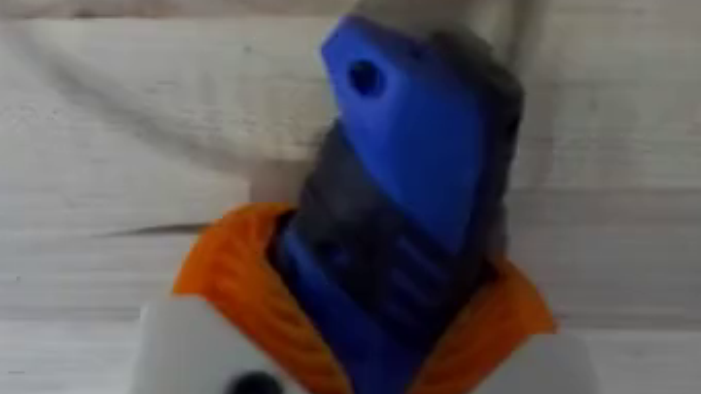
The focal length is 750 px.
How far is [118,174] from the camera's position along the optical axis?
200 mm

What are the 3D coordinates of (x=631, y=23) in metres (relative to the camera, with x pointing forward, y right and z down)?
(0.169, 0.063, -0.039)

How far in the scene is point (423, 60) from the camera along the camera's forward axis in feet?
0.54

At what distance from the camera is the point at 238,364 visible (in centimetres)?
14.7

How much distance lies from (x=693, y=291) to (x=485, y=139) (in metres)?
0.09

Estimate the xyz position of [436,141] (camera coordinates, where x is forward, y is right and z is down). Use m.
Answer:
(0.164, 0.019, -0.012)

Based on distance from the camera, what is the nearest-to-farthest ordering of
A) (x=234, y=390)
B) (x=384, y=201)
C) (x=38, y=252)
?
1. (x=234, y=390)
2. (x=384, y=201)
3. (x=38, y=252)

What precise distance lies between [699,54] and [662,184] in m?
0.03

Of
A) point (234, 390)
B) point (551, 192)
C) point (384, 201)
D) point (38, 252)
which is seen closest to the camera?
point (234, 390)

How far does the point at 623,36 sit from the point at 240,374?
0.368 ft

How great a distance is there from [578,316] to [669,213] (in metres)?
0.04

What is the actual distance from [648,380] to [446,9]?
0.13 m

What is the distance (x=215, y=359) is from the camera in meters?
0.15

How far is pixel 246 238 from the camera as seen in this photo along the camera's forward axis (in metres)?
0.18

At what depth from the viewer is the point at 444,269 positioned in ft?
0.55

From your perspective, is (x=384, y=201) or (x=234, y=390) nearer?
(x=234, y=390)

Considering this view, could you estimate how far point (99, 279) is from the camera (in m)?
0.22

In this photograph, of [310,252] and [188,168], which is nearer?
[310,252]

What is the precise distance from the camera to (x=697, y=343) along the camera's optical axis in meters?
0.21

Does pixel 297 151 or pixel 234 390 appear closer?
pixel 234 390

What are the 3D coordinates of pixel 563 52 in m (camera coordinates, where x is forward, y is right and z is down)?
(0.174, 0.049, -0.033)

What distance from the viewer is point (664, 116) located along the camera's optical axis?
17.9cm

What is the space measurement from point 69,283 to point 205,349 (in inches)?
3.48
